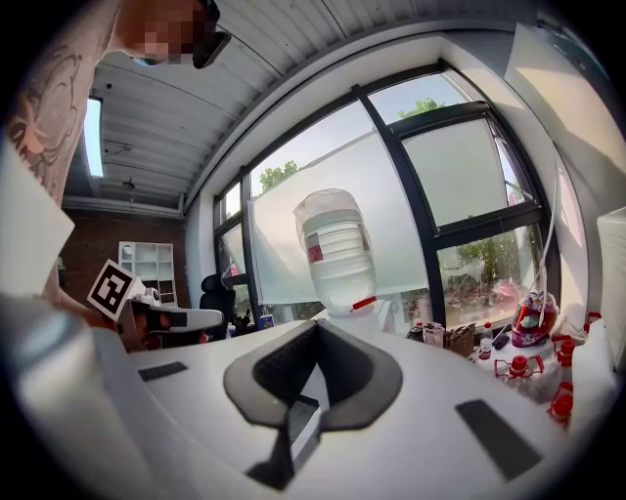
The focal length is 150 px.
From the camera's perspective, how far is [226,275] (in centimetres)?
204.1

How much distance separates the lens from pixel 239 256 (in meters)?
1.872

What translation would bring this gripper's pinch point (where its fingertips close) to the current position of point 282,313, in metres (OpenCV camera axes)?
(-0.341, 0.628, 1.341)

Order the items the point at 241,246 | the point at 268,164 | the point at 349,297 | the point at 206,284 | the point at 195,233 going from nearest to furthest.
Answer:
1. the point at 349,297
2. the point at 206,284
3. the point at 268,164
4. the point at 241,246
5. the point at 195,233

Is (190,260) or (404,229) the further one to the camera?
(190,260)

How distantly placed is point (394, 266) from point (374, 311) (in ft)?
1.714

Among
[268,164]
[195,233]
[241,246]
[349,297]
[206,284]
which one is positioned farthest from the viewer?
[195,233]

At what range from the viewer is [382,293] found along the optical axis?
94.3 centimetres

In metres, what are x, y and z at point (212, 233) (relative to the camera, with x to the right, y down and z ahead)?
(-1.698, -0.241, 2.157)

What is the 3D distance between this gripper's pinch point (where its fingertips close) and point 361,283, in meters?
0.406

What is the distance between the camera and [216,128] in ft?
4.399

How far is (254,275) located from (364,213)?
4.375 ft

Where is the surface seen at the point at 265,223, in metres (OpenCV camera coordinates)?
(-0.557, -0.282, 1.587)

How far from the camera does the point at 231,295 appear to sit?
1.160m

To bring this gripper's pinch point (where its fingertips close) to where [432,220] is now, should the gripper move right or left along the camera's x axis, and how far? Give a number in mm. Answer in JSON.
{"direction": "right", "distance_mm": 680}

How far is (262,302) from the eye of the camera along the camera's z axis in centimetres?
158.4

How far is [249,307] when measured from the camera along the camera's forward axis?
1.724 metres

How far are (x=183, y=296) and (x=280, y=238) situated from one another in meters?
2.585

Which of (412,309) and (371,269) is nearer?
(371,269)

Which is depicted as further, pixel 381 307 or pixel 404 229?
pixel 404 229

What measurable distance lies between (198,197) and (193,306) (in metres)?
2.015

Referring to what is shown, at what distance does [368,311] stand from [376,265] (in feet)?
1.747

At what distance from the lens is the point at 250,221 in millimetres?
1702

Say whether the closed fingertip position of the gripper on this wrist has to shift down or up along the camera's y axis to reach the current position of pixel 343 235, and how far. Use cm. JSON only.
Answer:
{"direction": "up", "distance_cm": 9.6}

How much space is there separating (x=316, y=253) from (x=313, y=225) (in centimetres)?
10.2

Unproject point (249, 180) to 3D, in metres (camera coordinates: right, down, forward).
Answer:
(-0.894, -0.930, 1.815)

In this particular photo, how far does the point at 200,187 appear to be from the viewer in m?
2.065
